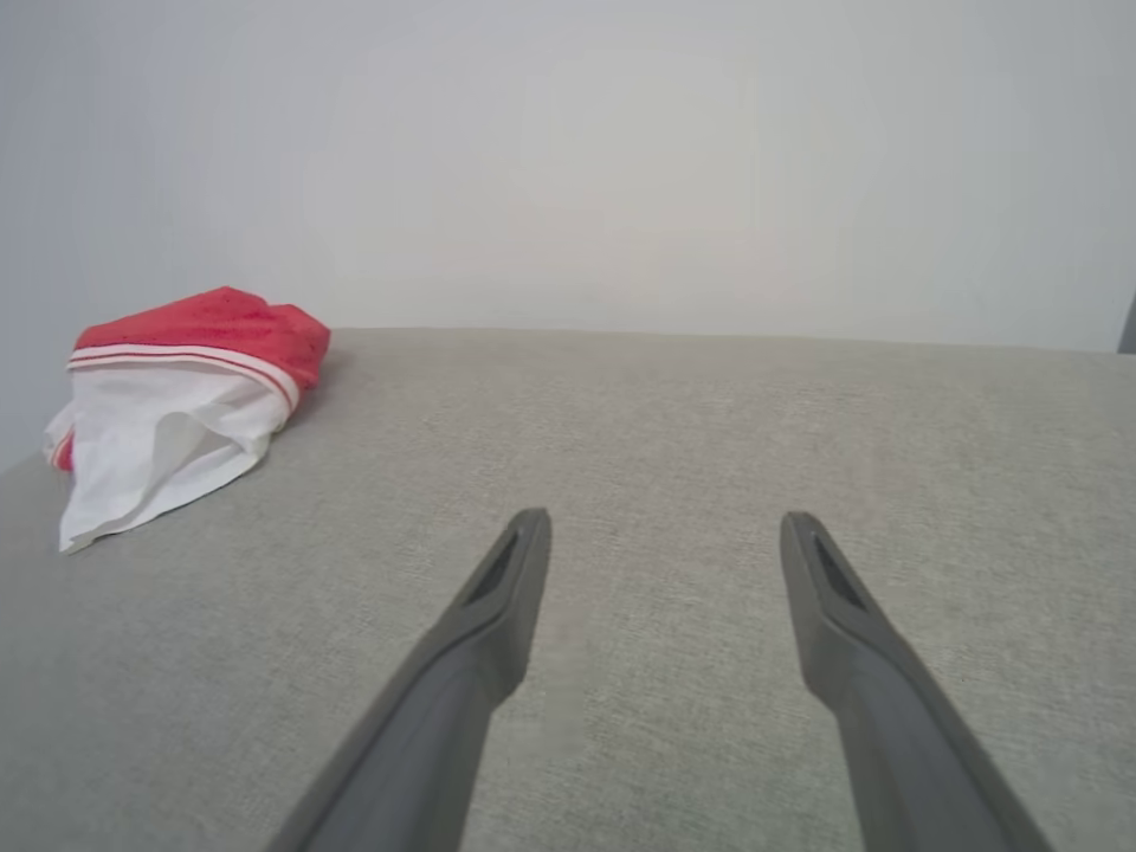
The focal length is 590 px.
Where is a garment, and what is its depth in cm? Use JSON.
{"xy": [179, 401], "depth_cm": 36.0}
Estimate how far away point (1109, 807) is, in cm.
15.5
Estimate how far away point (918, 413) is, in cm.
31.0
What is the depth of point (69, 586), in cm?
29.7
